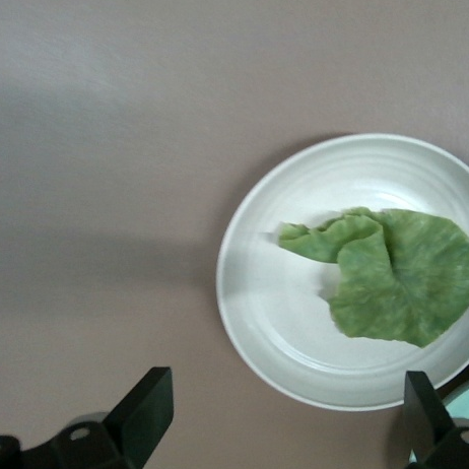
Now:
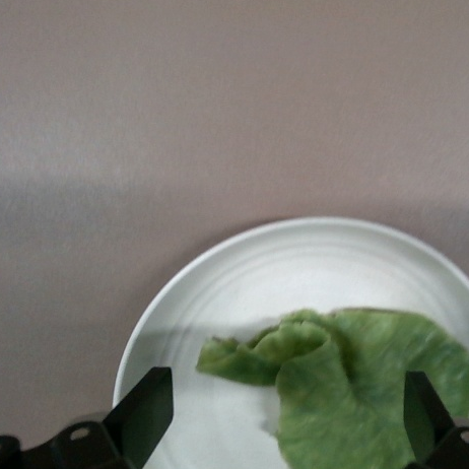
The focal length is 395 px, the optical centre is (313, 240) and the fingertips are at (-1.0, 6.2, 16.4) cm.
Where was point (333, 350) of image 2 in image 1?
[382, 238]
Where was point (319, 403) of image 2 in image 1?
[367, 276]
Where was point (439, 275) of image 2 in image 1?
[468, 190]
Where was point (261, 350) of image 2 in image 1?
[330, 233]
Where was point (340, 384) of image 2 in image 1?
[385, 264]
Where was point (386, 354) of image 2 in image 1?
[419, 246]
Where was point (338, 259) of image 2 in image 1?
[391, 170]
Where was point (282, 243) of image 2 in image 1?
[352, 153]
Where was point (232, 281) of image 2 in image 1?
[308, 181]
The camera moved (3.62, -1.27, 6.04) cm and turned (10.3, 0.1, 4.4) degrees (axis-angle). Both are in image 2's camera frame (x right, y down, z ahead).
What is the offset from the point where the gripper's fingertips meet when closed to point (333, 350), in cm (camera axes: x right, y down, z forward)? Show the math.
Match in image 1: (382, 238)
Lens distortion: small
Without the rotation = (382, 238) rotated by (-10.3, -0.1, -4.4) degrees = (385, 304)
Disparity in x = 385 − 333 = 52 px
Pixels from centre = 385 − 313 = 72 px
Depth = (focal length × move right − pixels from centre × move ahead) / disparity = (395 × 3.62 − 72 × 6.04) / 52 = (1429.9 − 434.88) / 52 = 995.02 / 52 = 19.1 cm
Right of the camera = (x − centre x) × depth / focal length = (333 − 313) × 19.1 / 395 = 1.0 cm
Down from the camera = (y − centre y) × depth / focal length = (350 − 240) × 19.1 / 395 = 5.3 cm
Offset = (right, down, depth) − fingertips = (1.0, 5.3, 19.1) − (-1.0, 6.2, 16.4) = (2.0, -0.9, 2.7) cm
Is that point where the fingertips would close? no
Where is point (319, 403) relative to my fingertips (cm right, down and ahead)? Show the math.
Match in image 1: (367, 276)
Lens distortion: small
Without the rotation = (367, 276) rotated by (-10.3, -0.1, -4.4) degrees = (374, 345)
Disparity in y = 345 − 403 = -58 px
Pixels from centre = 345 − 240 = 105 px
Depth = (focal length × move down − pixels from centre × move ahead) / disparity = (395 × (-1.27) − 105 × 6.04) / (-58) = (-501.65 − 634.2) / (-58) = -1135.85 / (-58) = 19.6 cm
Right of the camera = (x − centre x) × depth / focal length = (319 − 313) × 19.6 / 395 = 0.3 cm
Down from the camera = (y − centre y) × depth / focal length = (403 − 240) × 19.6 / 395 = 8.1 cm
Offset = (right, down, depth) − fingertips = (0.3, 8.1, 19.6) − (-1.0, 6.2, 16.4) = (1.3, 1.9, 3.2) cm
Is that point where the fingertips would close? no
